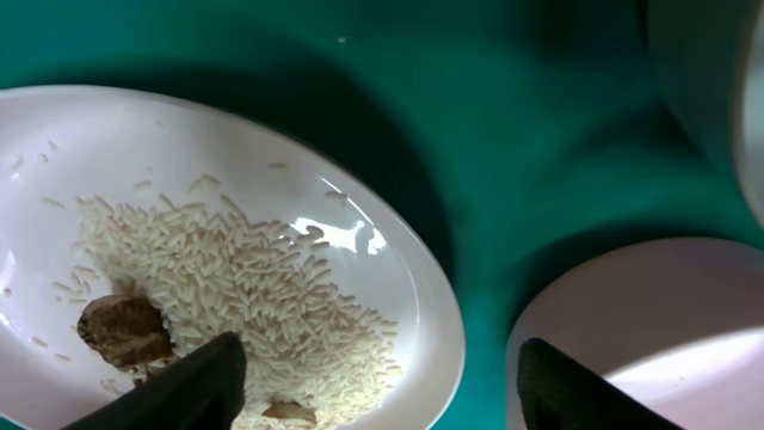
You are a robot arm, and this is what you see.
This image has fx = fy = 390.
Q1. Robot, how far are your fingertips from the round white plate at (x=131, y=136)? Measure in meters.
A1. approximately 0.088 m

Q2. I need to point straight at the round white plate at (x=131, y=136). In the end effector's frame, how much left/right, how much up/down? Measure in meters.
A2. left 0.067 m; up 0.046 m

